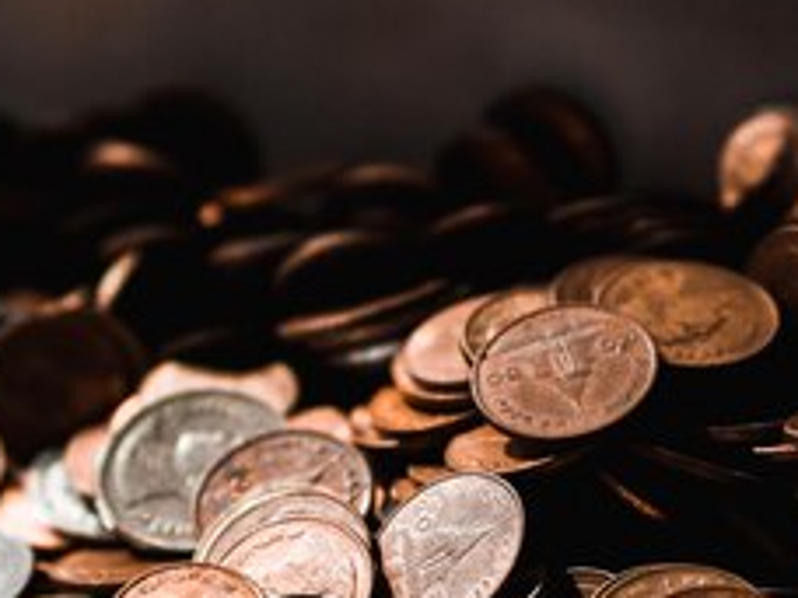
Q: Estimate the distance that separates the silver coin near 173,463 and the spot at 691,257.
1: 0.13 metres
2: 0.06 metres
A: 2
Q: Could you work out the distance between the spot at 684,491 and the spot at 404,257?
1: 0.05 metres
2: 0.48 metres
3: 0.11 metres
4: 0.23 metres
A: 1
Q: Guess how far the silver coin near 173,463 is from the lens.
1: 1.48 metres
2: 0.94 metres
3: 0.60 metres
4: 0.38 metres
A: 4
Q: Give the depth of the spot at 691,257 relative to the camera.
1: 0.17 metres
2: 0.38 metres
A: 2
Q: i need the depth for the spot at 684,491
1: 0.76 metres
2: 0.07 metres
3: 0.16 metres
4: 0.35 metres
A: 4
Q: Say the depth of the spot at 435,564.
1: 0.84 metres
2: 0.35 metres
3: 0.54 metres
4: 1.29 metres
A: 2
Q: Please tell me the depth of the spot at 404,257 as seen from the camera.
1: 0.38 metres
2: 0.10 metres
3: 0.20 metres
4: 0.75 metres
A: 1
